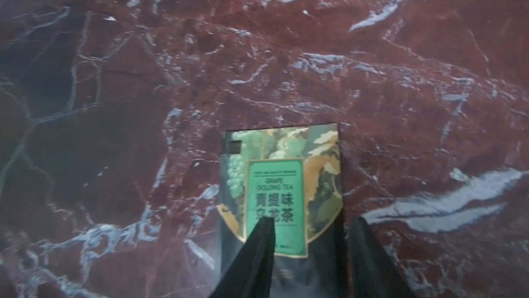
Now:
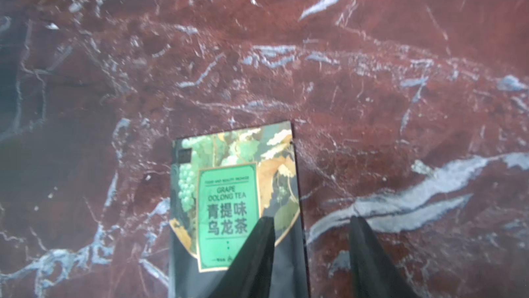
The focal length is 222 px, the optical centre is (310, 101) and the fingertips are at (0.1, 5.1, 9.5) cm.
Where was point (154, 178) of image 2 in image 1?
[203, 165]
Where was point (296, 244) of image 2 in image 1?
[337, 236]
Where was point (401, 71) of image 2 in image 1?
[443, 87]
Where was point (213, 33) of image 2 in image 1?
[266, 38]
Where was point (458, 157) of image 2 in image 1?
[495, 168]
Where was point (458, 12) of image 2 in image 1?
[498, 38]
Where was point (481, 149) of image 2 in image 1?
[516, 162]
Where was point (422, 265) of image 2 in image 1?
[457, 265]
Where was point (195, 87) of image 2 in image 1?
[246, 85]
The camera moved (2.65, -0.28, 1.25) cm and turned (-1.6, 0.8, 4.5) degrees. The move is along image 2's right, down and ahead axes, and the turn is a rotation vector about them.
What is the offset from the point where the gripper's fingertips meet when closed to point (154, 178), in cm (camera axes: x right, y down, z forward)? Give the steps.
Same point in image 1: (203, 165)
Lens distortion: small
Corrected for the turn = (203, 165) rotated by (1.6, -0.8, -4.5) degrees = (205, 167)
Parallax in x = 205 - 154 = 51 px
Pixels from centre = 205 - 310 = -105 px
Depth = (focal length · move right - pixels from centre · move ahead) / parallax = (222 · 2.65 - (-105) · 1.25) / 51 = (588.3 - (-131.25)) / 51 = 719.55 / 51 = 14.1 cm
Right of the camera ≈ -9.9 cm
Down from the camera ≈ 4.5 cm
From the fingertips = (right, down, depth) - fingertips = (-9.9, 4.5, 14.1) - (0.1, 5.1, 9.5) = (-10.0, -0.6, 4.6) cm
Between the fingers? no
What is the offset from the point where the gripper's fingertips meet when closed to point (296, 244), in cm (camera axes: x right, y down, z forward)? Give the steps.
Same point in image 1: (337, 236)
Lens distortion: small
Corrected for the turn = (337, 236) rotated by (1.6, -0.8, -4.5) degrees = (344, 225)
Parallax in x = 344 - 296 = 48 px
Pixels from centre = 344 - 310 = 34 px
Depth = (focal length · move right - pixels from centre · move ahead) / parallax = (222 · 2.65 - 34 · 1.25) / 48 = (588.3 - 42.5) / 48 = 545.8 / 48 = 11.4 cm
Right of the camera ≈ -0.7 cm
Down from the camera ≈ 6.9 cm
From the fingertips = (right, down, depth) - fingertips = (-0.7, 6.9, 11.4) - (0.1, 5.1, 9.5) = (-0.8, 1.8, 1.9) cm
Between the fingers? no
